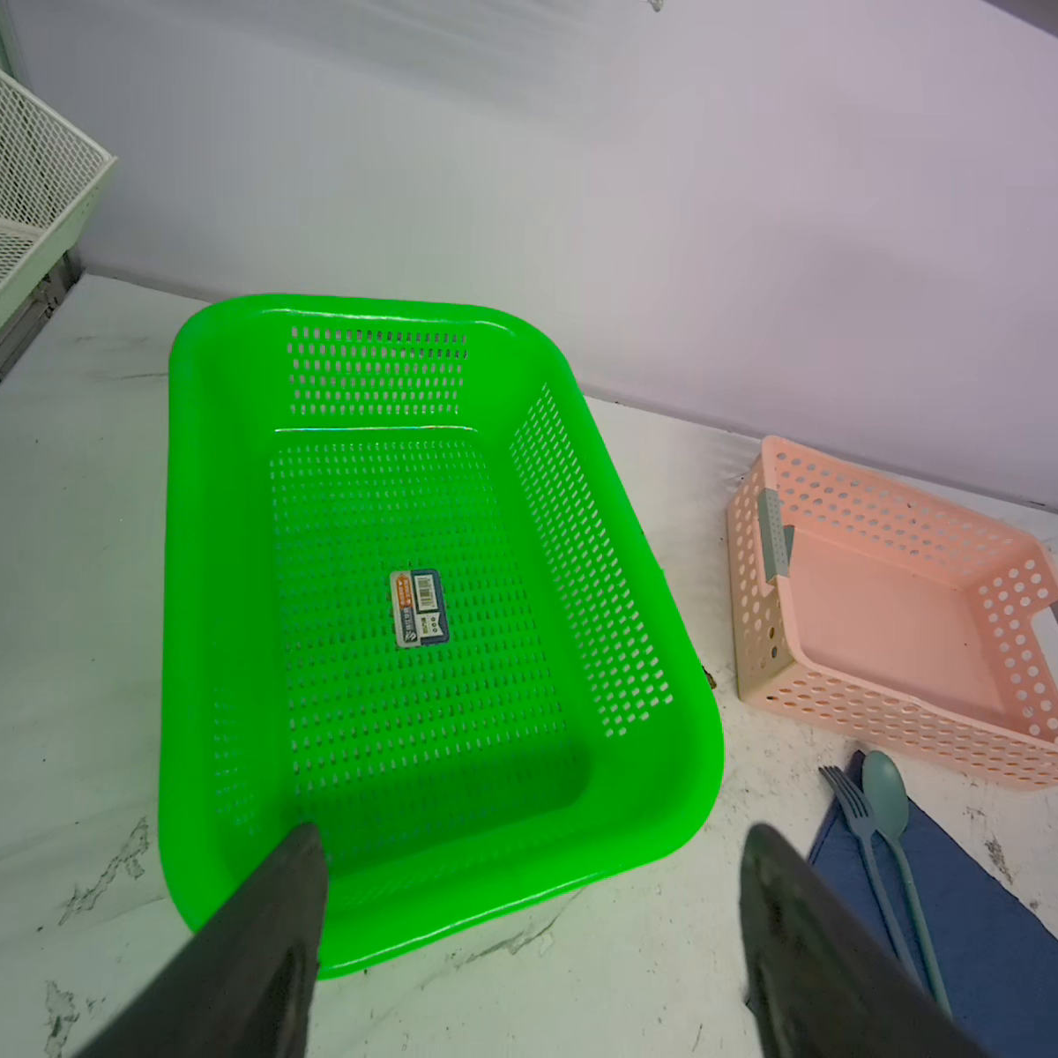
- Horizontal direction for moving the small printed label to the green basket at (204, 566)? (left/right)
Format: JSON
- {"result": "left"}
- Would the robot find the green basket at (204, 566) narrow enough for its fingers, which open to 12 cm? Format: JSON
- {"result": false}
